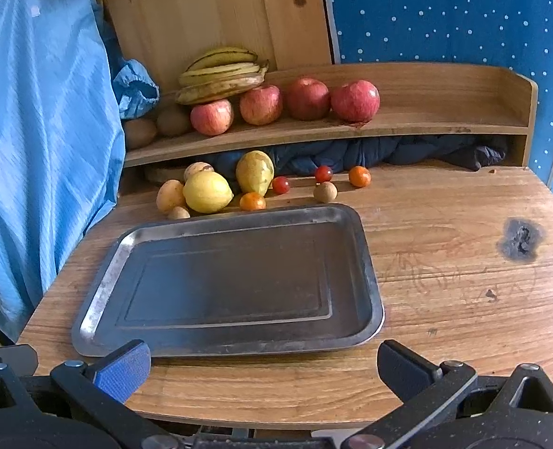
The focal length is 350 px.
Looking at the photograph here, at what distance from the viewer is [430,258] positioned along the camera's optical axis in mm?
345

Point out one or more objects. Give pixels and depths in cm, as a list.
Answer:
- pear (255, 172): 47.1 cm
- wooden board (203, 5): 49.1 cm
- shelf (424, 123): 46.5 cm
- wooden table (471, 273): 31.7 cm
- blue garment (1, 123): 34.7 cm
- bare metal tray (109, 282): 38.2 cm

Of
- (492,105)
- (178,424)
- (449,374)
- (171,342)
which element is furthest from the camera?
(492,105)

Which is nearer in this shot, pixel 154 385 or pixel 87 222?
pixel 154 385

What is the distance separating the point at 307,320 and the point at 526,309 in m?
0.22

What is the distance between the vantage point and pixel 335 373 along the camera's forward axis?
0.26m

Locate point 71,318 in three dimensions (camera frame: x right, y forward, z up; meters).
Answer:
(-0.238, 0.349, -0.104)

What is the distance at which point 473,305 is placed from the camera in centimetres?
28.7

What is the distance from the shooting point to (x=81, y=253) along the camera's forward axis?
0.45 metres

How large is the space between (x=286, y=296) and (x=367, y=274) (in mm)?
81

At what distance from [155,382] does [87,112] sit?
423mm

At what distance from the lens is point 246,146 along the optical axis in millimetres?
504

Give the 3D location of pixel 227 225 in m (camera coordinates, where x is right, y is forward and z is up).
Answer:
(-0.060, 0.435, -0.001)

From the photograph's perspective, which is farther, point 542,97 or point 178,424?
point 542,97

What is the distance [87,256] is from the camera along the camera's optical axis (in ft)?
1.46

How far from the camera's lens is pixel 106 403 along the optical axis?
0.205ft

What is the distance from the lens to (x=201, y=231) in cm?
43.9

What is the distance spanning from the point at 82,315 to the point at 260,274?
0.20 metres
